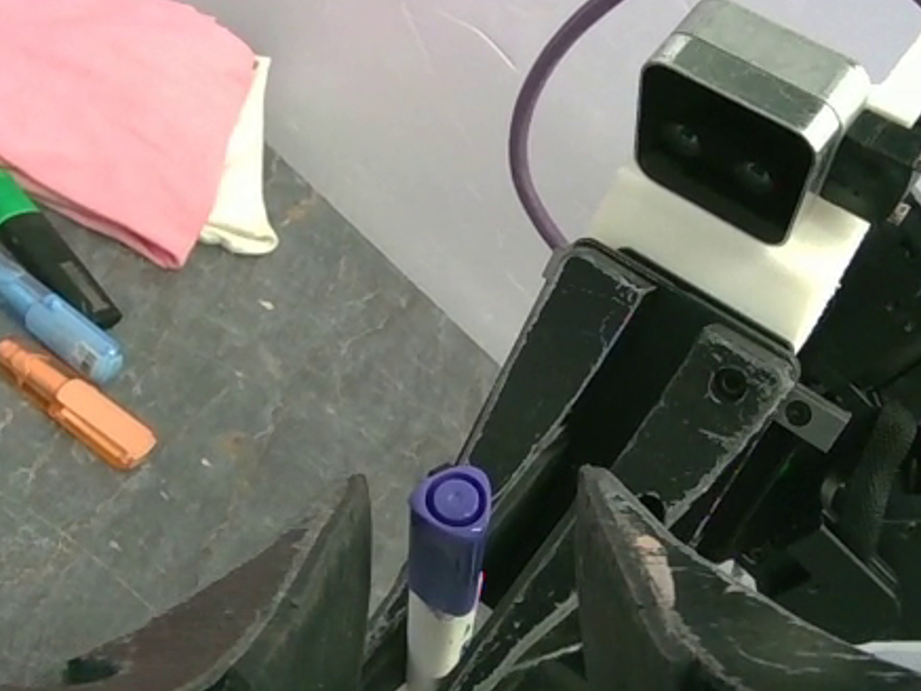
If you packed items into a bag while scanning the picture left to right, would the blue-purple pen cap near (454, 496) go in after the orange marker near (57, 390)? Format: JSON
=> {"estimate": "yes"}
Turned a quarter turn counterclockwise, would the blue-purple pen cap near (454, 496) sit above the blue marker near (70, 333) in the picture? Format: JSON
=> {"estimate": "yes"}
If the blue-purple pen cap near (454, 496) and the orange marker near (57, 390) swapped places, would the blue-purple pen cap near (454, 496) look smaller to the camera afterward? Format: JSON
=> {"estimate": "yes"}
Which fits the blank to make this true, farther from or closer to: 'the orange marker near (57, 390) is ___ the camera than the blue-purple pen cap near (454, 496)'? Format: JSON
=> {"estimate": "farther from"}
